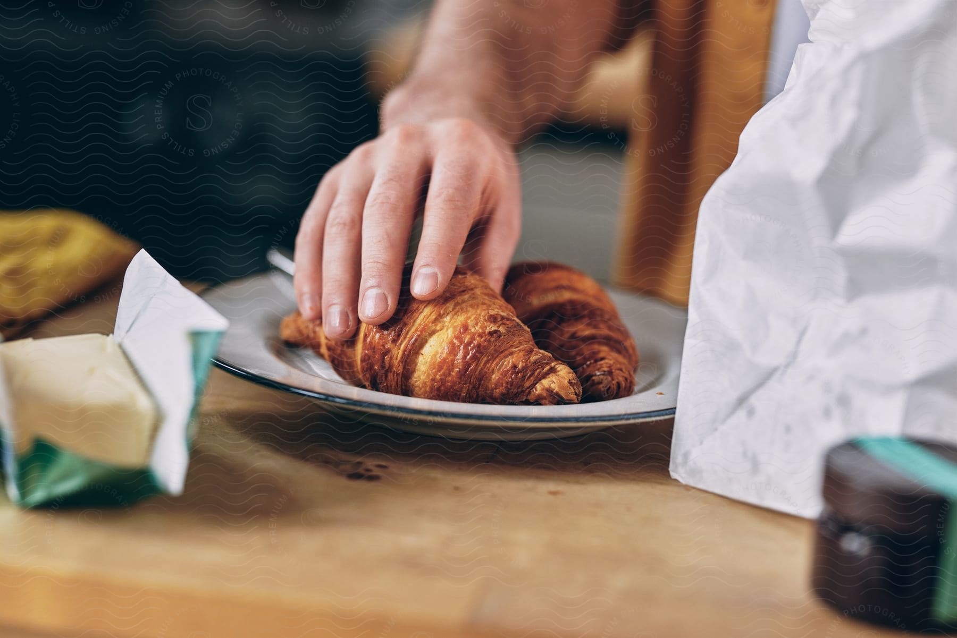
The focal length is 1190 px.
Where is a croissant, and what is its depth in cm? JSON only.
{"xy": [446, 350], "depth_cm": 59.3}
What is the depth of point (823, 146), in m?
0.511
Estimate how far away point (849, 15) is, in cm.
50.5
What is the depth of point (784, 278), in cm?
52.3
